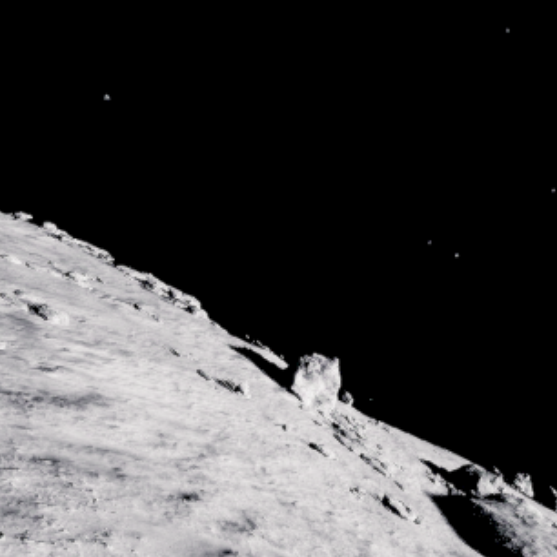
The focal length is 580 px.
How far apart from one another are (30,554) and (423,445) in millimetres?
52762

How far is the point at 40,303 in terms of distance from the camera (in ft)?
71.8

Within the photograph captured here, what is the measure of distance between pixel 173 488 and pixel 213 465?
349cm

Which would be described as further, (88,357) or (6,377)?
(88,357)

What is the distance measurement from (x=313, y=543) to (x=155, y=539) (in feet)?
13.6

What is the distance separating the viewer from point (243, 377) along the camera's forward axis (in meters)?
28.6

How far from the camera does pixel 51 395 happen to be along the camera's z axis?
12.4 meters

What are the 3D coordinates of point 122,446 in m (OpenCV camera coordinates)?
(-2.80, 3.21, 10.98)

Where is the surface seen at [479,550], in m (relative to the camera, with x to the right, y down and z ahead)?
(8.45, 11.51, 22.10)

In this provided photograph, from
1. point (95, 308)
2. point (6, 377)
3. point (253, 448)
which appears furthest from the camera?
point (95, 308)

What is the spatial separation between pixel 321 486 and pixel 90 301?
15.5 m

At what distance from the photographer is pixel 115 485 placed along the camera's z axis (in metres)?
8.10

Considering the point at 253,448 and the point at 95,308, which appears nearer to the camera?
the point at 253,448

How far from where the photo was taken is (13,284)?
23.0 m

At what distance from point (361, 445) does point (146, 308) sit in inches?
552

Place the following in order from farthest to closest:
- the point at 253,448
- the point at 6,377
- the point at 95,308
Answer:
1. the point at 95,308
2. the point at 253,448
3. the point at 6,377

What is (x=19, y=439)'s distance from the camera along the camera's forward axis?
8.60 m

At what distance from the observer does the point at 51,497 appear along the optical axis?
6.52m

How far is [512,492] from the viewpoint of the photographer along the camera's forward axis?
5562 centimetres

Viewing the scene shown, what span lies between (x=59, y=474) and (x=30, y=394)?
461 centimetres

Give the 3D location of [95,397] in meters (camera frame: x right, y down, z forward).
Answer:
(-4.10, 2.89, 13.96)

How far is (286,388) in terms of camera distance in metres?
31.6
